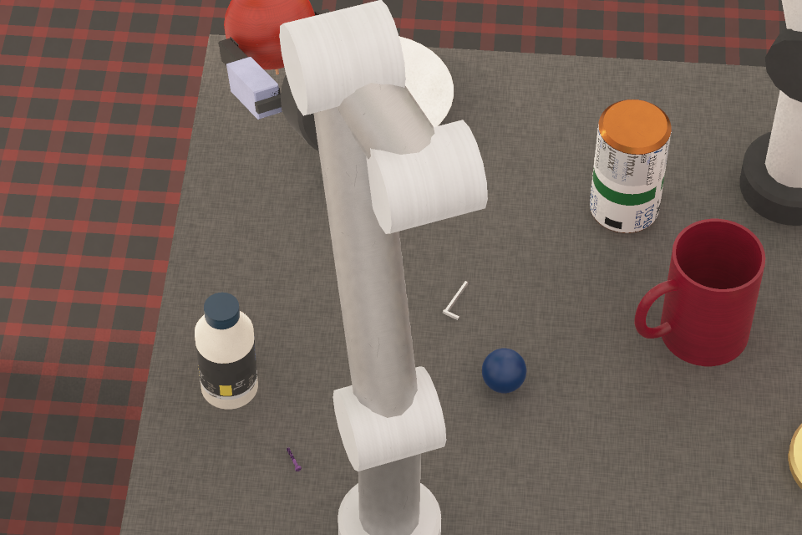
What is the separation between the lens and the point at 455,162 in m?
1.531

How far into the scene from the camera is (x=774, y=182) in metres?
2.062

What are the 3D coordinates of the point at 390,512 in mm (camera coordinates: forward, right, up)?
(1787, -8, -199)

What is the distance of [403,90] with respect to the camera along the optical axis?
5.033ft

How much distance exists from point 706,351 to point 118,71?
1298 mm

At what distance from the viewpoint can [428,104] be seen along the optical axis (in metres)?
2.156

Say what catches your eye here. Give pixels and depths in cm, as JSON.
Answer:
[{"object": "bottle", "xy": [225, 353], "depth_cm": 188.1}, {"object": "hex key", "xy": [454, 301], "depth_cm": 201.6}]

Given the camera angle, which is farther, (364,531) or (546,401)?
(546,401)

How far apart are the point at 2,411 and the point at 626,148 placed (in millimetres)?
1023

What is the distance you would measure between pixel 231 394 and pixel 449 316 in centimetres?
21.9

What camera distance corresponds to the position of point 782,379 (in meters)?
1.968

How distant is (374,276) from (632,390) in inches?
16.71

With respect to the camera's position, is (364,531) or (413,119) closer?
(413,119)

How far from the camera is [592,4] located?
310.2 centimetres

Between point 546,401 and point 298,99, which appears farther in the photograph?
point 546,401

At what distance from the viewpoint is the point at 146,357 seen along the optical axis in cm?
272.8

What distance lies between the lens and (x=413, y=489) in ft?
5.835

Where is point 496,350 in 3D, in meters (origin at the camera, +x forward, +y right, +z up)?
(1.943, 0.085, -0.073)
